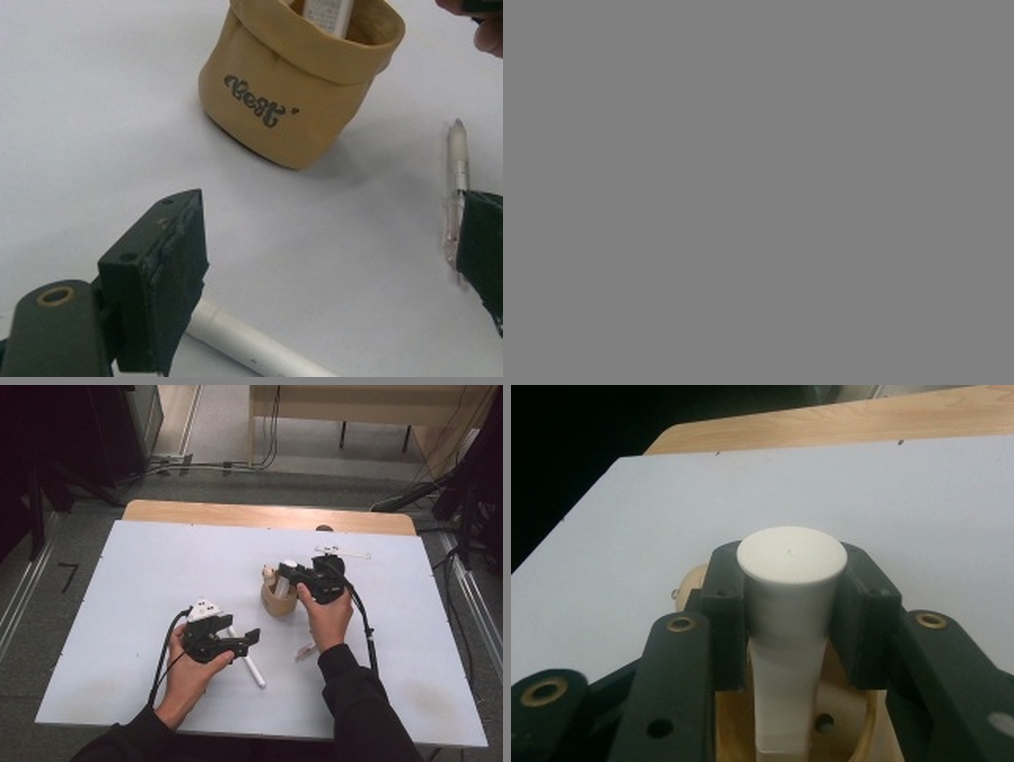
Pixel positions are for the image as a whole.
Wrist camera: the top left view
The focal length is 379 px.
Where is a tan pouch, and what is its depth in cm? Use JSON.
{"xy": [300, 82], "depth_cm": 16.1}
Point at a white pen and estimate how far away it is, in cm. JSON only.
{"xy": [291, 369], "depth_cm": 13.3}
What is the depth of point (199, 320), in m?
0.132
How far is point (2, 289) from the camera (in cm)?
12.5
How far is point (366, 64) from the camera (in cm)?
15.6
